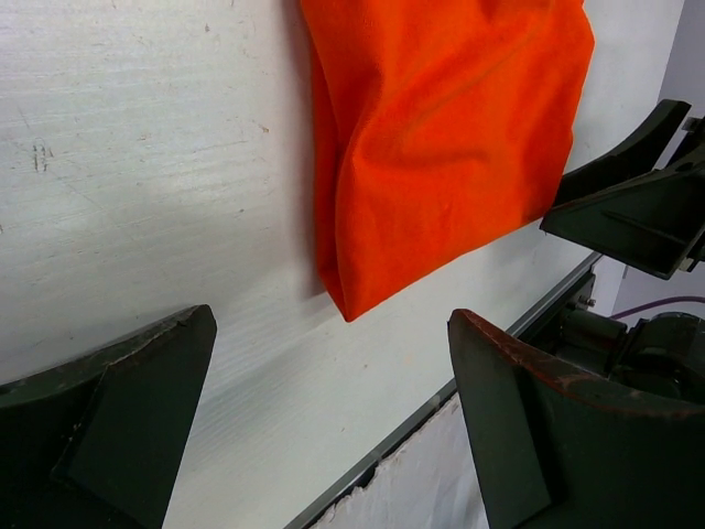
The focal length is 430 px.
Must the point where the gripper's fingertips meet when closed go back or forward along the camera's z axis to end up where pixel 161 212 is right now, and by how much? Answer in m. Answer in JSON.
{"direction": "back", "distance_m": 0.019}

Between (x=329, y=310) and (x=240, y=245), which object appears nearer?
(x=240, y=245)

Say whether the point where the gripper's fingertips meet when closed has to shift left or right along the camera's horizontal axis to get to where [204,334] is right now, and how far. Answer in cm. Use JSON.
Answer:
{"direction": "left", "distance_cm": 4.2}

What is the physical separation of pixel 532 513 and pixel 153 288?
4.65 inches

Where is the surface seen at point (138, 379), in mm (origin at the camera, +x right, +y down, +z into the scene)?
(-48, 26, 99)

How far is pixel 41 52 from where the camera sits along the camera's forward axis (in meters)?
0.099

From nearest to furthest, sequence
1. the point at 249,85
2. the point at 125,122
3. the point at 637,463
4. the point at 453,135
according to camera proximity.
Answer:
1. the point at 637,463
2. the point at 125,122
3. the point at 249,85
4. the point at 453,135

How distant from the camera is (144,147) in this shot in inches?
4.79

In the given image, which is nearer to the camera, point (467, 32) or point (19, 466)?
point (19, 466)

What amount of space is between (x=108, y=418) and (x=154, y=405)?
21mm

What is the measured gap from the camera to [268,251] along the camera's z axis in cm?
16.5

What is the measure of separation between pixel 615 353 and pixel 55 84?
484 millimetres

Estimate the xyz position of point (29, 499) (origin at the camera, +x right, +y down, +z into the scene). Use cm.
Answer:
(-5.0, 3.7, 6.8)

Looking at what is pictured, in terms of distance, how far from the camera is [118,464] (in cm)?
9.1

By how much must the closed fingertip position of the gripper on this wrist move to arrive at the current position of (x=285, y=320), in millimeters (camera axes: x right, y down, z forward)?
(-19, 5, 33)

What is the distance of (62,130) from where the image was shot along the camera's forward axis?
0.350 feet

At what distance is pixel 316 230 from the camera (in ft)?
0.580

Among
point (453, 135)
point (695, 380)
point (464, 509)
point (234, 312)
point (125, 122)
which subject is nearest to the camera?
point (125, 122)

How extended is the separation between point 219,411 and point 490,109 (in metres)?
0.186

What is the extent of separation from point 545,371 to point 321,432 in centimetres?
16.2

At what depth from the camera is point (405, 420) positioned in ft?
0.962

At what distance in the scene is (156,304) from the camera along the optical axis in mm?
139

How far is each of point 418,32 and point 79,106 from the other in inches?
4.24

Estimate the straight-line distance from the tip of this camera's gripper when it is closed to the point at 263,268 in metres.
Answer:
0.035

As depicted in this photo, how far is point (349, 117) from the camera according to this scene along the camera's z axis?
148 millimetres

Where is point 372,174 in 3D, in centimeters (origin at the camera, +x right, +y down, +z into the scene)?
(1.0, -3.4, 15.7)
